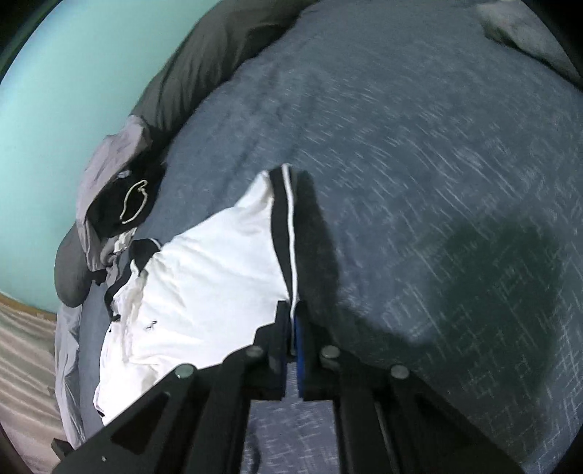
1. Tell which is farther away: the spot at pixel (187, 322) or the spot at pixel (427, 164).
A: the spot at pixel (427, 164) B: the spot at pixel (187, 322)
B: the spot at pixel (187, 322)
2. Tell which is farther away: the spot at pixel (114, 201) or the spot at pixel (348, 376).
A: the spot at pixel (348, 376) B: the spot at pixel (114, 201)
B: the spot at pixel (114, 201)
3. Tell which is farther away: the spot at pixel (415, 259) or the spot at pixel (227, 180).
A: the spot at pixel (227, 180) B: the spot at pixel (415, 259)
A: the spot at pixel (227, 180)
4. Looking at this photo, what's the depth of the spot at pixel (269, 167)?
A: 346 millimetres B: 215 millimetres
B: 215 millimetres
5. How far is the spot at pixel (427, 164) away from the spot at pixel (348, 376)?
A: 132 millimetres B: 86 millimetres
A: 132 millimetres
